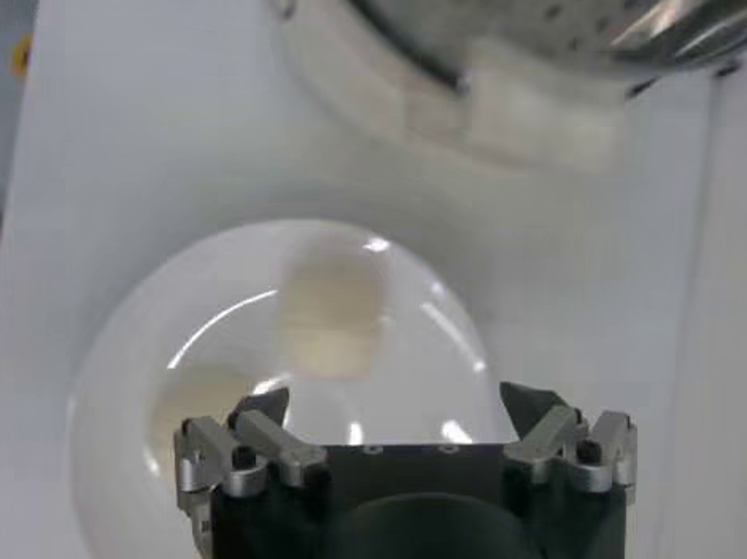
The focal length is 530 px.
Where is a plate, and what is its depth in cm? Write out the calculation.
Pixel: (298, 304)
Opposite edges: (66, 447), (458, 301)
Apparent span = sqrt((458 - 66)^2 + (447 - 301)^2) = 418 px
Real span: about 29.0 cm
Depth = focal length * real span / apparent span = 530 * 29.0 / 418 = 36.8 cm
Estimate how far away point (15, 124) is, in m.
0.793
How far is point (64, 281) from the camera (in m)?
0.353
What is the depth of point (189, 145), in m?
0.376
